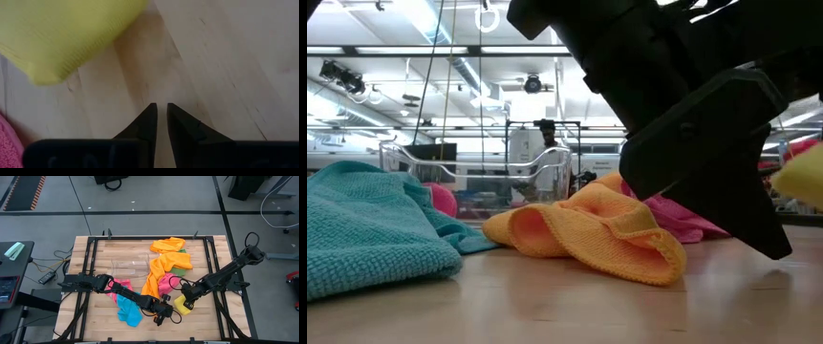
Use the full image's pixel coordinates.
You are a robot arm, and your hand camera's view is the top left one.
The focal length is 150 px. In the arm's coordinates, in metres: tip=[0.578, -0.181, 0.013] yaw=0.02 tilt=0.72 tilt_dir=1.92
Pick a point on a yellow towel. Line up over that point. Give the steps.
Yellow towel: at (70, 32)
Going straight down, the gripper lands at: (167, 113)
Error right in the image ≈ -0.040 m
Error up in the image ≈ 0.038 m
Image right, in the arm's axes = (cos(yaw), sin(yaw)) = (cos(0.02), sin(0.02)) = (1.000, 0.020)
Image up, in the arm's axes = (-sin(yaw), cos(yaw)) = (-0.020, 1.000)
Move = error right × image right + error up × image up = -0.040 × (1.000, 0.020) + 0.038 × (-0.020, 1.000) = (-0.041, 0.037) m
Target = tip + move = (0.578, -0.181) + (-0.041, 0.037) = (0.537, -0.144) m
Distance to move = √((-0.041)² + 0.037²) = 0.055 m
Lined up already (within 0.02 m)? 0.055 ≥ 0.02, so no
